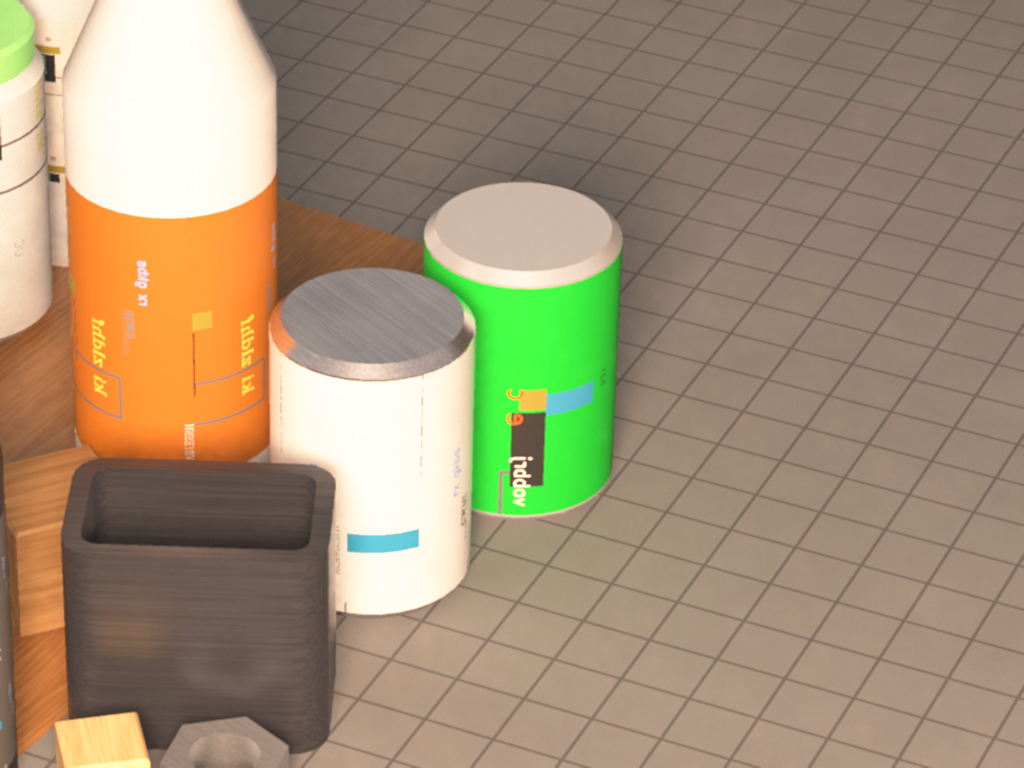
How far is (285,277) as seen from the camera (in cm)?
168.2

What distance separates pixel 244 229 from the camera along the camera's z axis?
143.9 centimetres

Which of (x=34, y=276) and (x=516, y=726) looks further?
(x=34, y=276)

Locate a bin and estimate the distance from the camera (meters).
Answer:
[201,595], 1.374 meters

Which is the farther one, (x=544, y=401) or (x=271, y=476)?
(x=544, y=401)

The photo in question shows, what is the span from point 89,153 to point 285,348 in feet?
0.319

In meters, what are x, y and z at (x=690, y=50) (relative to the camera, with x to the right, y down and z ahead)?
(0.082, -0.154, 1.863)

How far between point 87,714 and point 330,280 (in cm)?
18.4

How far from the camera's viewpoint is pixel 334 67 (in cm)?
184.0

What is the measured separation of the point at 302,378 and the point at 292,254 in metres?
0.274

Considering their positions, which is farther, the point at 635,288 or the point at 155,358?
the point at 635,288

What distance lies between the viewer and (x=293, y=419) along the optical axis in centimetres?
144.2

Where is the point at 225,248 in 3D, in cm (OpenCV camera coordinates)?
(-10.2, -4.8, 143.7)

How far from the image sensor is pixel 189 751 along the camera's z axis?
4.519ft

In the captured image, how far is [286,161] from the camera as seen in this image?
176.5 cm

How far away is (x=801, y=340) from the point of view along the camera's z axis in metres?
1.651

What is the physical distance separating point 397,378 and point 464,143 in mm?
378

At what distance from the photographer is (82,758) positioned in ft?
4.460
